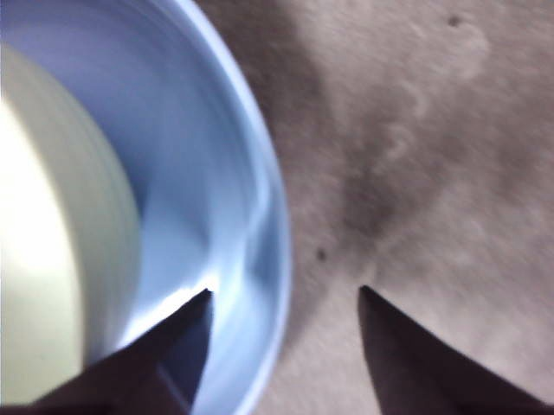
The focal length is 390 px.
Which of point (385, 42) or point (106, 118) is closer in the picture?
point (385, 42)

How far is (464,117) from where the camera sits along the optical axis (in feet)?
0.375

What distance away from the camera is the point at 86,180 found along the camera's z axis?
4.29 inches

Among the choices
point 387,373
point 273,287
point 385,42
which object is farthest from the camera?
point 273,287

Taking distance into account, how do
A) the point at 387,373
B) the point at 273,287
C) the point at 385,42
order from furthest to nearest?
the point at 273,287, the point at 385,42, the point at 387,373

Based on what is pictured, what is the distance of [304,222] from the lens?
0.133 meters

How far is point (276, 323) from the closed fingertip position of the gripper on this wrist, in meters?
0.017

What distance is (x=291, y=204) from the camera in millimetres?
133

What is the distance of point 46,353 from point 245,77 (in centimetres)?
15.3

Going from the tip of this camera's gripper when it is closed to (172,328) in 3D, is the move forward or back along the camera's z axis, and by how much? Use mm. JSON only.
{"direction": "back", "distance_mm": 29}

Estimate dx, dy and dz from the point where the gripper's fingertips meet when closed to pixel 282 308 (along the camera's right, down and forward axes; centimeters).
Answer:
(-0.1, 0.6, 1.3)

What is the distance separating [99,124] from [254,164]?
58 millimetres

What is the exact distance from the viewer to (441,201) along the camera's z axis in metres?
0.121

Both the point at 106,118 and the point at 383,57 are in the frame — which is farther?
the point at 106,118

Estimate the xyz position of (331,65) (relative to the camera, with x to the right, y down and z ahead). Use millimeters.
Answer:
(15, -44, 120)

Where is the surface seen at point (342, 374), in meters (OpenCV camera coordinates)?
(0.021, 0.061, 0.142)

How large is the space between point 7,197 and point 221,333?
109 millimetres

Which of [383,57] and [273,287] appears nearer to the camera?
[383,57]

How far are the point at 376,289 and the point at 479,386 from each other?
2.45 inches

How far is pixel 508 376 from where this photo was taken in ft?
0.416

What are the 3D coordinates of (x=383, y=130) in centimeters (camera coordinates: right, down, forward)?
(3.1, -2.3, 12.1)

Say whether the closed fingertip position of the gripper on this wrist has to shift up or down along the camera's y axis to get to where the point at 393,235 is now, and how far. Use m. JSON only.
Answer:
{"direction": "up", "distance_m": 0.020}

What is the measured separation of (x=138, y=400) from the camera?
0.243 feet

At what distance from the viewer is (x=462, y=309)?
12.6 centimetres

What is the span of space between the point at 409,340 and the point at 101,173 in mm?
98

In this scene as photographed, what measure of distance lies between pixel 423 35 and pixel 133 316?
0.140 m

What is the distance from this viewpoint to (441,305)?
0.128 metres
